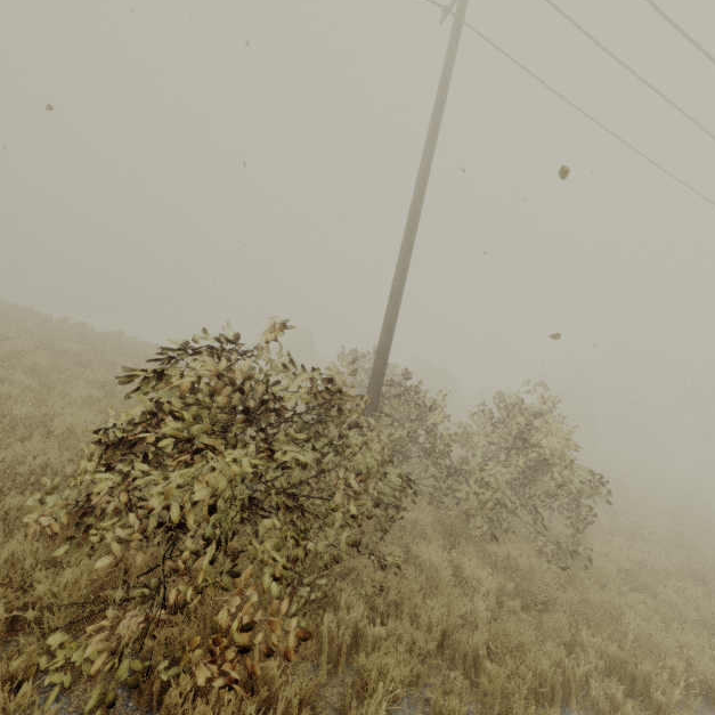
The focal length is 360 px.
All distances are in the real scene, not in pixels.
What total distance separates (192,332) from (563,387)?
34888 mm

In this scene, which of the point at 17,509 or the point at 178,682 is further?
the point at 17,509

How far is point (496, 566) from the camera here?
6017 mm

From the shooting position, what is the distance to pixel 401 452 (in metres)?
7.13

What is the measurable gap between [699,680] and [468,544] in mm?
2962

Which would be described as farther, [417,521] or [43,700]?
[417,521]

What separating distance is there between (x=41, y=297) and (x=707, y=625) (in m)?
34.6

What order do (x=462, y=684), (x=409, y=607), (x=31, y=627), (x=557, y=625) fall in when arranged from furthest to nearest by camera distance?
(x=557, y=625) → (x=409, y=607) → (x=462, y=684) → (x=31, y=627)

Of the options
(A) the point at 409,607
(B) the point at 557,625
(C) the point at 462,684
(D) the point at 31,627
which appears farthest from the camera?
(B) the point at 557,625

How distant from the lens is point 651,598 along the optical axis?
21.2 ft

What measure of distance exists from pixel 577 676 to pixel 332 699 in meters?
2.74

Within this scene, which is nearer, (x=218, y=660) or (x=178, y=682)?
(x=218, y=660)

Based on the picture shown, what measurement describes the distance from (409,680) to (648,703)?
3053 mm

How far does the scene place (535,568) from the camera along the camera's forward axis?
220 inches

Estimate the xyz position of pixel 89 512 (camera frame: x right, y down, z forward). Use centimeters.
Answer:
(-278, 161, 377)

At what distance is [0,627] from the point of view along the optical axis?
270 centimetres

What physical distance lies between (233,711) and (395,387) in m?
5.95

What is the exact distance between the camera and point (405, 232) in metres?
7.31

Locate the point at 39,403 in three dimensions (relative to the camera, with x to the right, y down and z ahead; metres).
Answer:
(-5.80, 0.83, 6.62)

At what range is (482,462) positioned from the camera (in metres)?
6.58

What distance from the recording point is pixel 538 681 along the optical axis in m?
3.72
